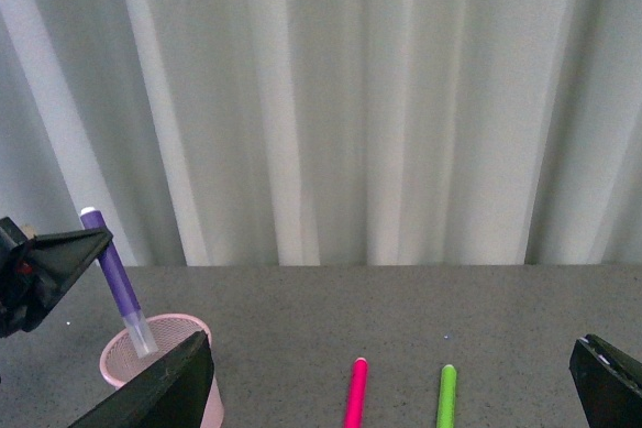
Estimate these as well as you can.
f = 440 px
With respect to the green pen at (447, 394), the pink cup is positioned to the left in the frame.
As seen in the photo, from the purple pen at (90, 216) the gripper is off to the right.
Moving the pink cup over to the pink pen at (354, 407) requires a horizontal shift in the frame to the right.
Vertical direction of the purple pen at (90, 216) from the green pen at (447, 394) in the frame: up
